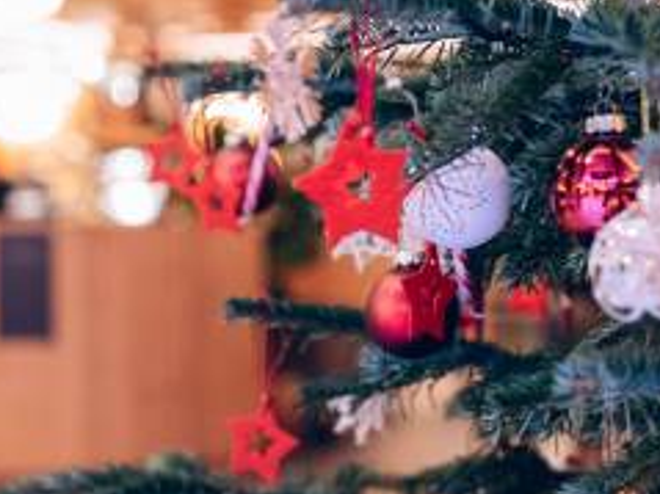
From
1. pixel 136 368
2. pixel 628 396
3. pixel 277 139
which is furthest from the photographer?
pixel 136 368

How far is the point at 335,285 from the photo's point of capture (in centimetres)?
1034

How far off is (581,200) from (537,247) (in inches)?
7.0

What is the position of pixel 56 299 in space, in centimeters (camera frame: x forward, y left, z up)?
(732, 125, -24)

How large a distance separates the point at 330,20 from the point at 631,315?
40 cm

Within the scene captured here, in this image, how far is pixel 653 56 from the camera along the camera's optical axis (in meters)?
1.05

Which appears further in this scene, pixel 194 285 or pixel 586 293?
pixel 194 285

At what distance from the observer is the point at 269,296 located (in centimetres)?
162

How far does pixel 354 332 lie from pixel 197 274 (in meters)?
5.96

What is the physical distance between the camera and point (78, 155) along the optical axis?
36.6ft

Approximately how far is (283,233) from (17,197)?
829 centimetres

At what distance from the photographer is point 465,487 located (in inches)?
66.1

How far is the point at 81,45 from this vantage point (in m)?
12.6

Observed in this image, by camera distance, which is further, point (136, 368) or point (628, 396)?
point (136, 368)

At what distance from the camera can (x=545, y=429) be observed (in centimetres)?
119

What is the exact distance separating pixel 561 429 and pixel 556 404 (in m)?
0.09

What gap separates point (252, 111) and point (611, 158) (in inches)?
20.6

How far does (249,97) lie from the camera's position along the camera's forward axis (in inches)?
62.2

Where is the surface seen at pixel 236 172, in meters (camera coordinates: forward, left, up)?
(1.56, 0.09, 0.07)

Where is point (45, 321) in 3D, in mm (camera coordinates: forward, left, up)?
(7304, 1295, -340)

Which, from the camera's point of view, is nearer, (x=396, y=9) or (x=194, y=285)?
(x=396, y=9)

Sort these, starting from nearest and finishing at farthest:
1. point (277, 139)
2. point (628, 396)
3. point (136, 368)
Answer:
1. point (628, 396)
2. point (277, 139)
3. point (136, 368)

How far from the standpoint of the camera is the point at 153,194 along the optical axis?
42.2 ft
